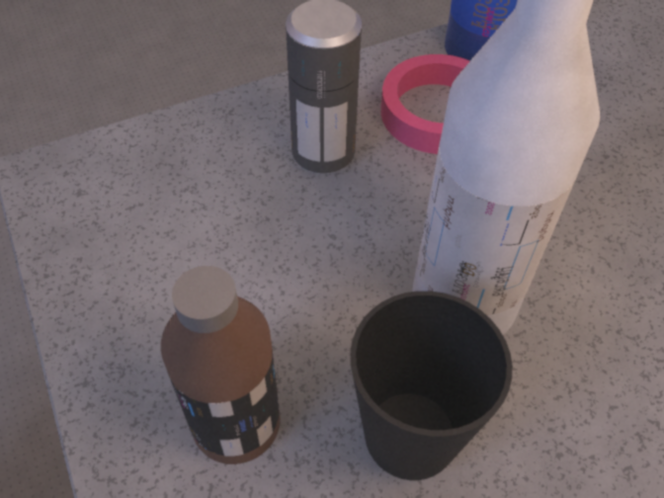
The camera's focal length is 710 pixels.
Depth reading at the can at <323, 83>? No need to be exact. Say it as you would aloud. five hundred one millimetres
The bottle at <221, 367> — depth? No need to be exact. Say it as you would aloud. three hundred forty-seven millimetres
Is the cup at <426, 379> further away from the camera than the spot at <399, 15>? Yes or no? no
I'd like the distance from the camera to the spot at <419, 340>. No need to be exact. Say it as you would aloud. four hundred twenty-one millimetres
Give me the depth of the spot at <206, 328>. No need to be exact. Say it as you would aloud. three hundred thirty millimetres
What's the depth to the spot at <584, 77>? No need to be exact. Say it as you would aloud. three hundred twenty-nine millimetres
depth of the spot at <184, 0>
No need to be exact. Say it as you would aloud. one thousand nine hundred millimetres
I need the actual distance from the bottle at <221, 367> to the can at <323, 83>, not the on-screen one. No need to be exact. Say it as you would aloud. two hundred thirty-eight millimetres
